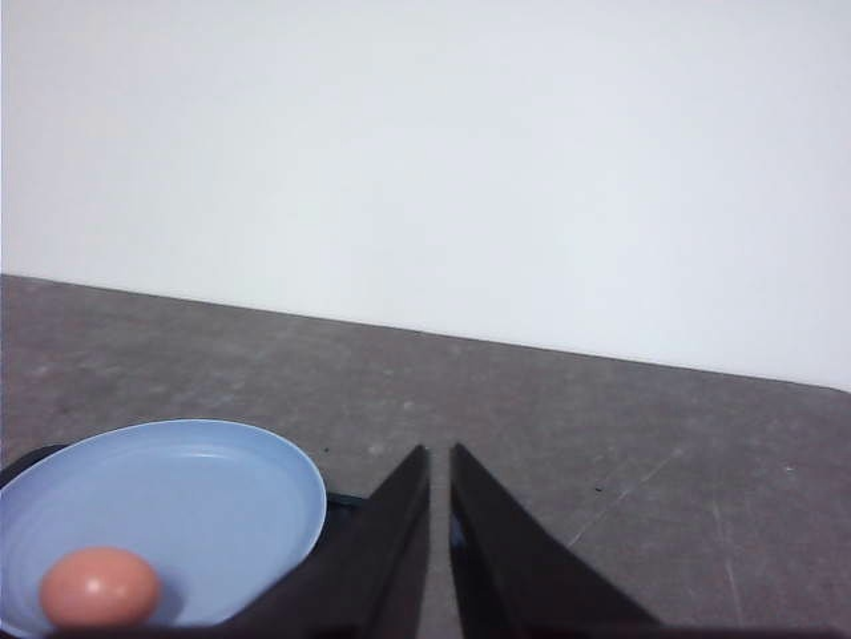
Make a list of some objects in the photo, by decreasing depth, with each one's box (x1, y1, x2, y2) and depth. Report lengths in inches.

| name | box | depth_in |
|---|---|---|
| light blue plate | [0, 419, 326, 636] | 16.0 |
| orange ball | [40, 547, 160, 628] | 11.8 |

